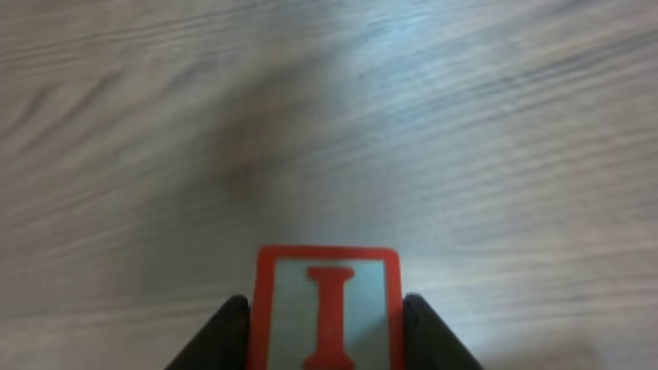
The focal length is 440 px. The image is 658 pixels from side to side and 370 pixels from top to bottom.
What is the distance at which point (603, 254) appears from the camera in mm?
240

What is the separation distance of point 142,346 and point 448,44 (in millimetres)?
233

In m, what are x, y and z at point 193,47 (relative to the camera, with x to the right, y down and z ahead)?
(-0.067, -0.068, 0.210)

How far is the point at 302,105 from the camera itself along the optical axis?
0.714 feet

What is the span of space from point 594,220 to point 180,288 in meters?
0.227

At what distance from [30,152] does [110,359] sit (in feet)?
0.411

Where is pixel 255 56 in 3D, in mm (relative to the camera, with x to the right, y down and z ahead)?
(-36, -63, 211)

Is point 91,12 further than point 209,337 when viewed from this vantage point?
Yes

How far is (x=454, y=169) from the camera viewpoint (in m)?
0.227

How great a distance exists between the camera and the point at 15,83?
212 mm

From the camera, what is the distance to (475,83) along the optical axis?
0.216m

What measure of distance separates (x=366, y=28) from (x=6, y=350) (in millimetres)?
270

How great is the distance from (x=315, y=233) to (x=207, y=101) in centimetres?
8.9

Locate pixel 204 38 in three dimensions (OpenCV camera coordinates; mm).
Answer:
(-61, -72, 209)

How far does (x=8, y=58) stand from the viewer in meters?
0.209

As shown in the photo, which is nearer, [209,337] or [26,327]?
[209,337]

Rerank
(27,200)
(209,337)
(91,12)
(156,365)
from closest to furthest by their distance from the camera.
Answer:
1. (209,337)
2. (91,12)
3. (27,200)
4. (156,365)

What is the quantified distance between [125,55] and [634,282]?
0.971 ft

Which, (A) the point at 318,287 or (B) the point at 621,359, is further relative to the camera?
(B) the point at 621,359

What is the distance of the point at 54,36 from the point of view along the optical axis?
20.7cm

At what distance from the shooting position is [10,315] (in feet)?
0.798

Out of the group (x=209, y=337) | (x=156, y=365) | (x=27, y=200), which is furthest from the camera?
(x=156, y=365)

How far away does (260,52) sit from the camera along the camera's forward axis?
211mm
